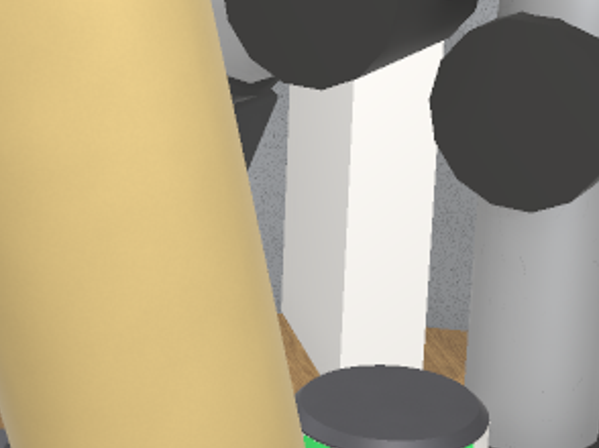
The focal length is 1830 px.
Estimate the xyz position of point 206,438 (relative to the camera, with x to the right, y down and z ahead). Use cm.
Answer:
(-2.0, 4.6, 39.1)

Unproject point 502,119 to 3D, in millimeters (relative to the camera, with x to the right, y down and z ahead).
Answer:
(83, -43, 751)

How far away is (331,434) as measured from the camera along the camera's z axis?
0.65m

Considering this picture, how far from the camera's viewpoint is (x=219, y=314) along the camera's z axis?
0.38 meters

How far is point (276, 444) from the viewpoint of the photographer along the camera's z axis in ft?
1.33

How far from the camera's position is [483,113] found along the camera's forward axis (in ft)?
2.48

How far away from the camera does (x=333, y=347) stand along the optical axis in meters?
2.75

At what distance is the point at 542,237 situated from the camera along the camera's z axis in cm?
77.3

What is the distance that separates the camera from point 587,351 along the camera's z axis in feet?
2.61

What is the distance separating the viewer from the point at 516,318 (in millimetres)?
789

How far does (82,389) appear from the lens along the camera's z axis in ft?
1.25
